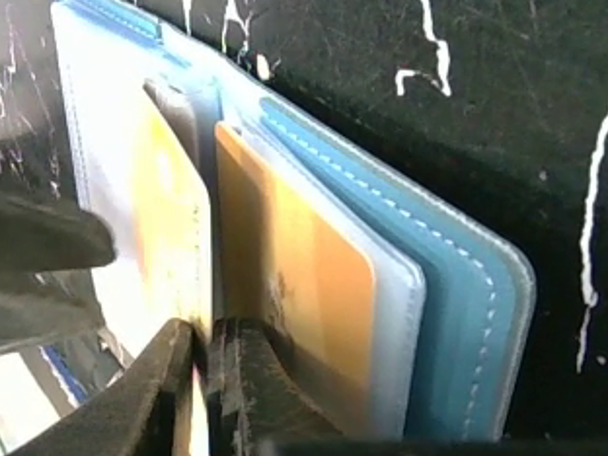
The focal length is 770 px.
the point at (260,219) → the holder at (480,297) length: 0.047 meters.
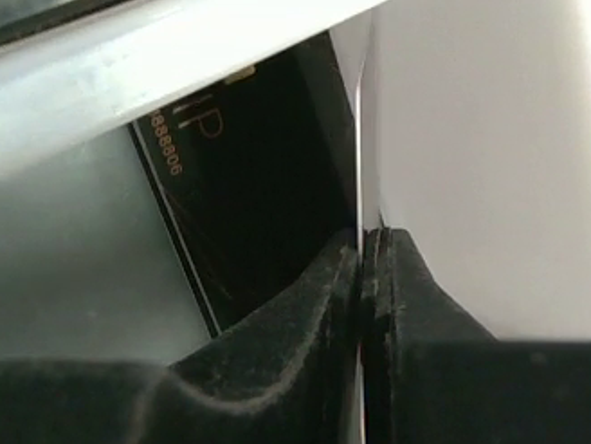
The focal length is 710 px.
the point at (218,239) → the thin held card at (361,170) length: 0.037 meters.
